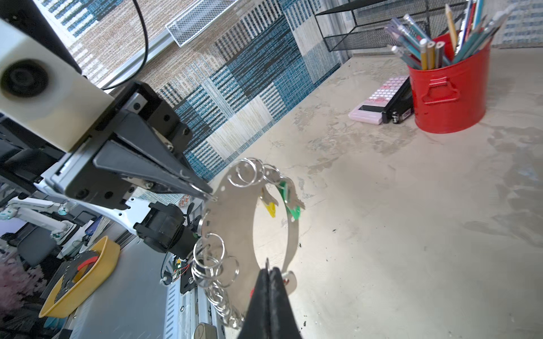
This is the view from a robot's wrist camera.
I'd like to know which is nearer the camera: pixel [455, 141] or pixel [182, 219].
Answer:
pixel [455, 141]
Find which of pixel [354, 119] and pixel [305, 87] lies farther from the camera.
Answer:
pixel [305, 87]
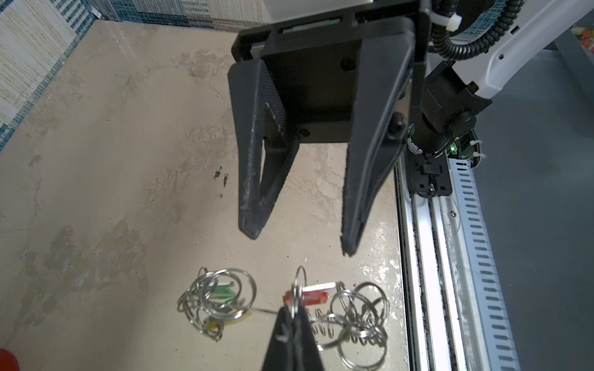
I'd like to know which is nearer the camera: pixel [114, 177] or pixel [475, 9].
Answer:
pixel [475, 9]
Find which of pixel [268, 336] and pixel [456, 251] lies farther from the camera.
Answer:
pixel [456, 251]
